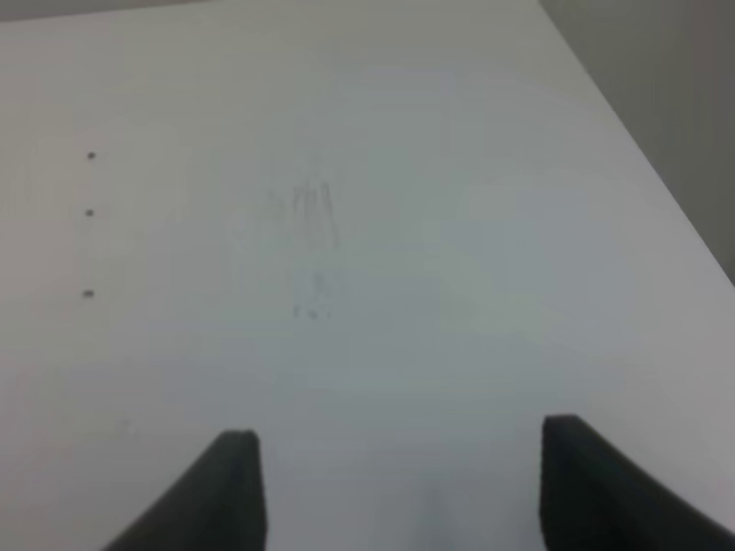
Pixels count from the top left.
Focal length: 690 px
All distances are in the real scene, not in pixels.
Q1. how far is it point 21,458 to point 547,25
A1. I get 0.527 meters.

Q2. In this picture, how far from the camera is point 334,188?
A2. I'd say 0.484 meters.

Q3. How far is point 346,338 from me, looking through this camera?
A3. Estimated at 0.405 meters.

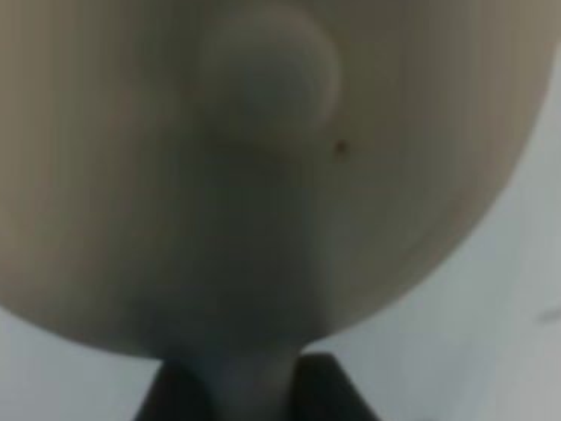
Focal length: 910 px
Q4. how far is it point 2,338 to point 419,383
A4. I get 0.170 meters.

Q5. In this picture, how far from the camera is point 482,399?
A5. I'd say 0.386 meters.

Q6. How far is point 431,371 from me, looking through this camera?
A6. Estimated at 0.363 meters.

